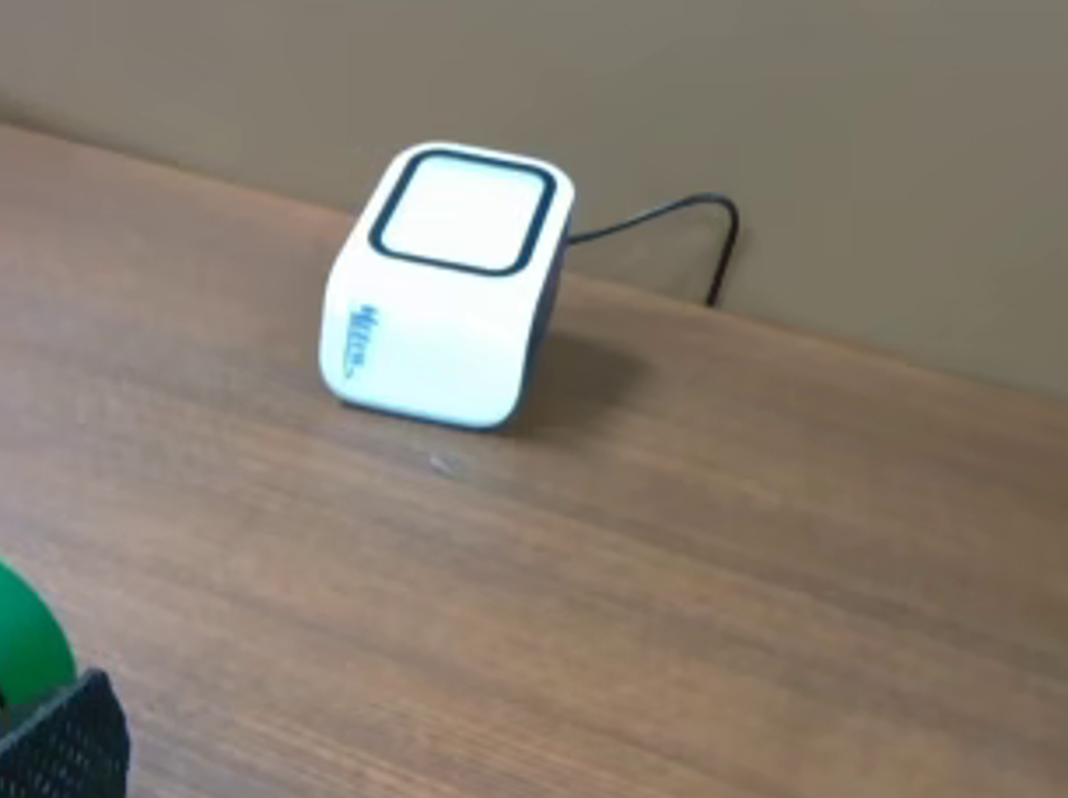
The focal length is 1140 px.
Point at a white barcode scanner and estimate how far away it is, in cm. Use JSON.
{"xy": [446, 271], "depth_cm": 48.7}
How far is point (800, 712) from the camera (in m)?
0.372
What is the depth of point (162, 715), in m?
0.328
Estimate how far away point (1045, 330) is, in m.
0.613
